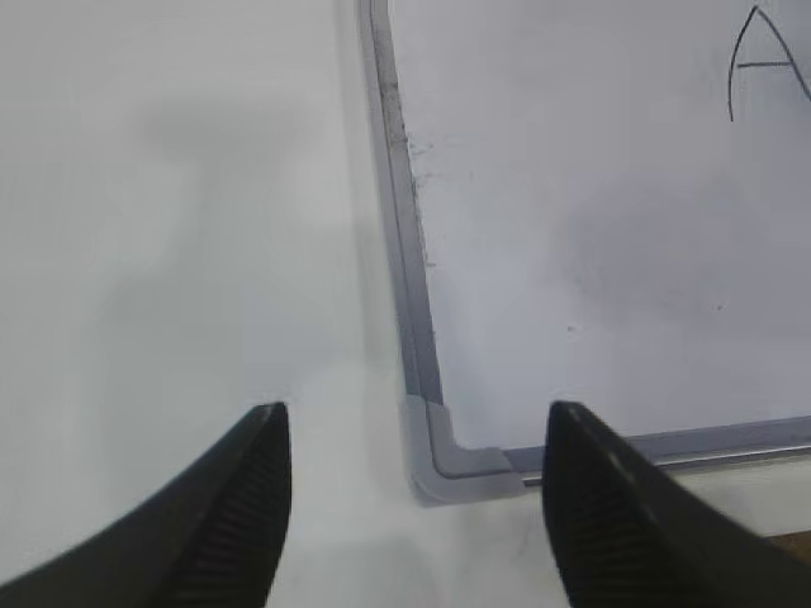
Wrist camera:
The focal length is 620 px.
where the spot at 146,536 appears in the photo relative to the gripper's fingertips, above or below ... below
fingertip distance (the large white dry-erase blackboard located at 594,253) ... 22.4cm
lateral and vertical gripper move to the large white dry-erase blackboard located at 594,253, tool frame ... 9.3cm to the right; 2.8cm down
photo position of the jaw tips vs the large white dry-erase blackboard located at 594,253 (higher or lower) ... lower
